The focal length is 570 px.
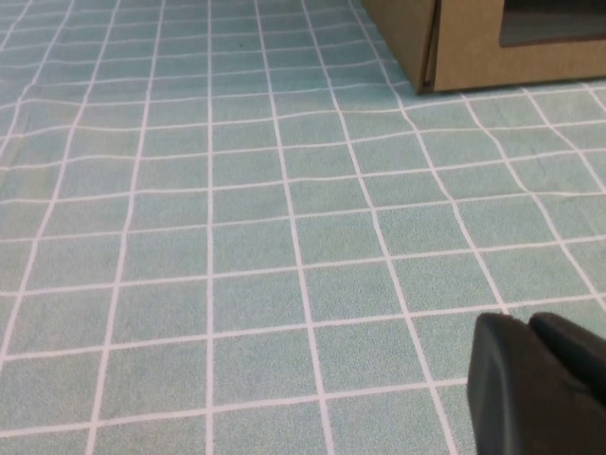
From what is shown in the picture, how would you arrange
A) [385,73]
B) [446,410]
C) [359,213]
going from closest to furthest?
[446,410] → [359,213] → [385,73]

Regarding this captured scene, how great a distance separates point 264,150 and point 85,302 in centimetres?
14.3

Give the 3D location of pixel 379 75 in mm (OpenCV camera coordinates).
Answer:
(54, -115, 423)

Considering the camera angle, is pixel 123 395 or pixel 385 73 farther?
pixel 385 73

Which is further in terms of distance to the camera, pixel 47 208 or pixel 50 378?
pixel 47 208

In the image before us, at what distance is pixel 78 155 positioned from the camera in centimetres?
35.9

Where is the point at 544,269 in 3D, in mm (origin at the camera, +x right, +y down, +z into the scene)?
(112, 17, 272)

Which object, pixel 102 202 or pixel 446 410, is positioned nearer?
pixel 446 410

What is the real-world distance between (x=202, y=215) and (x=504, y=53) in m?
0.23

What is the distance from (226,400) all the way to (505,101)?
0.27 m

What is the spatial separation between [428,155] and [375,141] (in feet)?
0.11

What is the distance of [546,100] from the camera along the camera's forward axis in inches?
15.17

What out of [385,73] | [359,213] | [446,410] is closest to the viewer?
[446,410]

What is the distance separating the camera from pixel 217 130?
0.38 meters

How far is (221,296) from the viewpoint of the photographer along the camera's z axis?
0.27 metres

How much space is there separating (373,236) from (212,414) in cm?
12.1

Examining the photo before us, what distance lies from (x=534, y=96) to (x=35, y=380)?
340 millimetres

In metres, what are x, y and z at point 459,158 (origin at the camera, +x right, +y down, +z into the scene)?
(0.091, -0.044, 0.340)

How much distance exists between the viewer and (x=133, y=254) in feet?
0.95

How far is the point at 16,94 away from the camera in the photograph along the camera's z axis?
42.1cm

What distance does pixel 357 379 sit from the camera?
9.08 inches

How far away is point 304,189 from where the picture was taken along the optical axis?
32.5 cm

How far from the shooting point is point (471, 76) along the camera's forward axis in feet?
1.27
